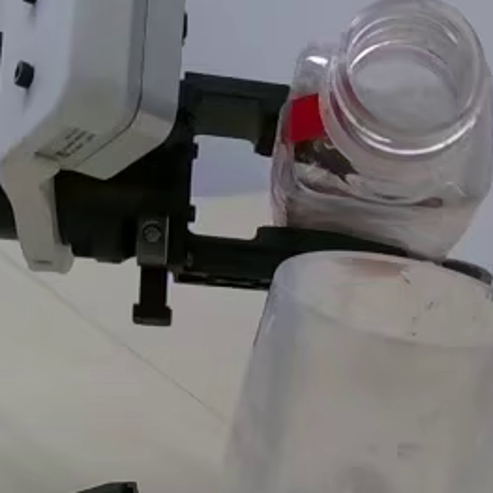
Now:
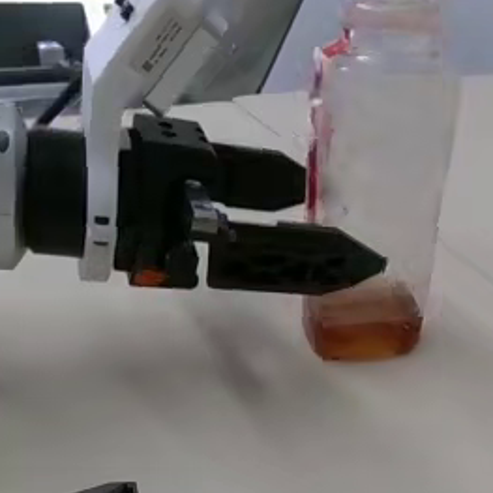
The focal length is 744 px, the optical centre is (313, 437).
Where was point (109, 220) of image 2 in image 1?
moved
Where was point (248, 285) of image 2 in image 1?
moved
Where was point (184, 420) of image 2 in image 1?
out of view
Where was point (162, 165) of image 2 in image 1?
moved
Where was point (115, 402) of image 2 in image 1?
out of view
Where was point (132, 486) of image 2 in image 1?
on the gripper
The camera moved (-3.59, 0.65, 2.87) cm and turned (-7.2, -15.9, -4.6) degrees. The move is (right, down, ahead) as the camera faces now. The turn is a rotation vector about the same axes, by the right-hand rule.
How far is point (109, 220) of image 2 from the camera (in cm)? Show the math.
Match in image 1: it moved, so can't triangulate
Depth by eye ~ 27.7 cm
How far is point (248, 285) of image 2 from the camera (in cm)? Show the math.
Match in image 1: it moved, so can't triangulate
Depth by eye ~ 30.3 cm
